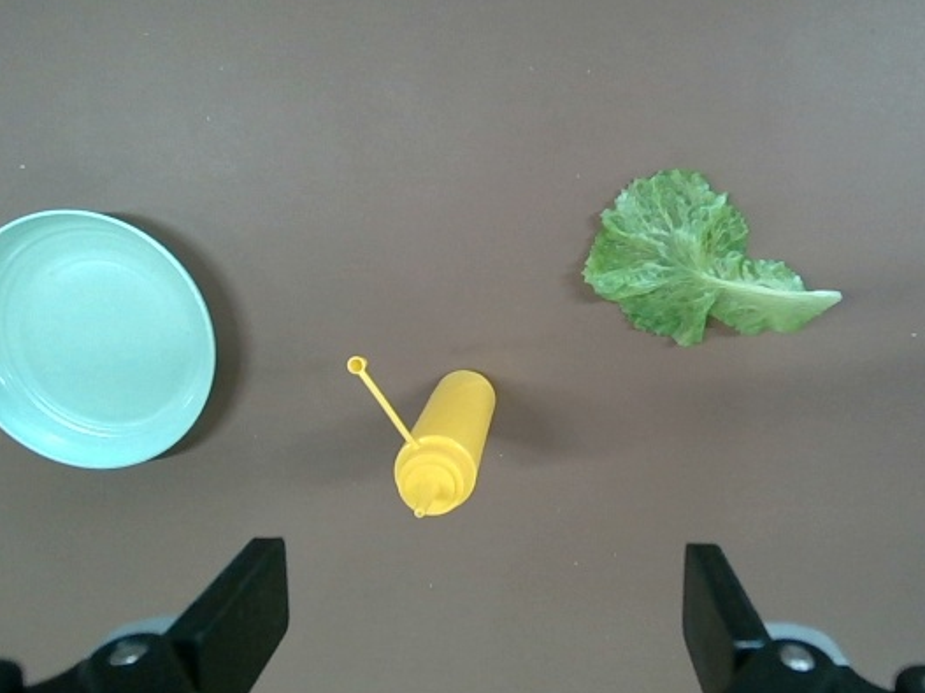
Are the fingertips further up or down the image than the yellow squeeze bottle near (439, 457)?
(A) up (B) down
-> B
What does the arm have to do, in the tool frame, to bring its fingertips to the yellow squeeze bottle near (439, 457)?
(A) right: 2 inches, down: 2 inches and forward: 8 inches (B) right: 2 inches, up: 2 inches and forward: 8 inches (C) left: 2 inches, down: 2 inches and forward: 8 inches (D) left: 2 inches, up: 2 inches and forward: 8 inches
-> C
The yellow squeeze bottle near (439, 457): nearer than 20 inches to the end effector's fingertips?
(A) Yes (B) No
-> A
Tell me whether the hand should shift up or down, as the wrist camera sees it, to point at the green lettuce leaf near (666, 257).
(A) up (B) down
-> A
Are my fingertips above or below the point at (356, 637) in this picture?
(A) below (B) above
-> B
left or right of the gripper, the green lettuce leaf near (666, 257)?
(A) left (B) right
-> B
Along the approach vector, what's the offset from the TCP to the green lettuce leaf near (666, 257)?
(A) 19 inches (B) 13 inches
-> B
